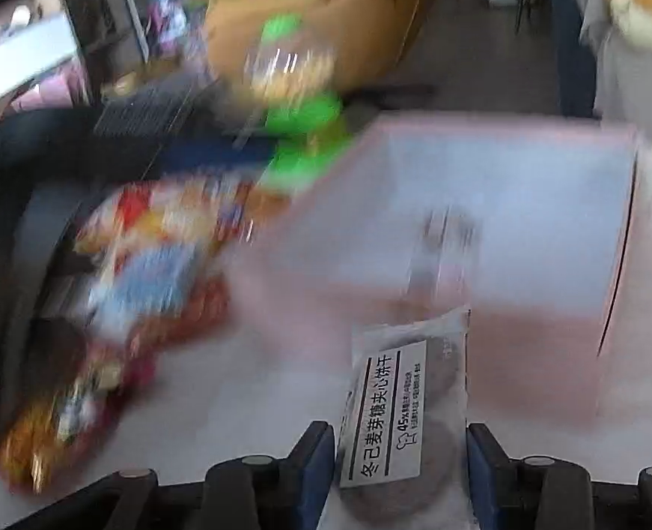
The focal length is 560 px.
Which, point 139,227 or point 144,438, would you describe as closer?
point 144,438

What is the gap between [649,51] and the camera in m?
0.897

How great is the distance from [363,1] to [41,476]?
1.494m

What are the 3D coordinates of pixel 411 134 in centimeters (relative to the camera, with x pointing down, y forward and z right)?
(-10.2, 42.6, 6.5)

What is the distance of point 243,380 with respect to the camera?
0.324 metres

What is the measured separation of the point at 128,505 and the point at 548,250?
331 millimetres

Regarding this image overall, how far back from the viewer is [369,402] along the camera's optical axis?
0.140m

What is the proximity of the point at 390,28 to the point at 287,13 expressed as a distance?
0.312 m

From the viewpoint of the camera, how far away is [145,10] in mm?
2750

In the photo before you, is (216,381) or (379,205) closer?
(216,381)

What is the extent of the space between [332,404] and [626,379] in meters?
0.156

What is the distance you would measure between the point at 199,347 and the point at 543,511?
0.311m

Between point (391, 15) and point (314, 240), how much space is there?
4.483 ft

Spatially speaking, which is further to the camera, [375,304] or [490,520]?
[375,304]

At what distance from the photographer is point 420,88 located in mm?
2213

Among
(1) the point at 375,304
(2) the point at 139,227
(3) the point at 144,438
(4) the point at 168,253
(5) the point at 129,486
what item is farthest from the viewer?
(2) the point at 139,227

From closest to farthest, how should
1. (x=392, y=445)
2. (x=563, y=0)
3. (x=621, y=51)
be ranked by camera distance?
1. (x=392, y=445)
2. (x=621, y=51)
3. (x=563, y=0)

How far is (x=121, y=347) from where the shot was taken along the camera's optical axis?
14.37 inches

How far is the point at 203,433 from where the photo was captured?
29.8 cm

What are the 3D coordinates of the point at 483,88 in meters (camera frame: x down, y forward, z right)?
(-0.730, 2.150, 0.626)

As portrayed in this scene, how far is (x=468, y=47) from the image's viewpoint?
8.857 feet

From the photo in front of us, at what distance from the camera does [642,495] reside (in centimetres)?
7.4

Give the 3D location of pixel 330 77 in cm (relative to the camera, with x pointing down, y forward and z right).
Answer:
(-17.8, 51.2, 0.1)
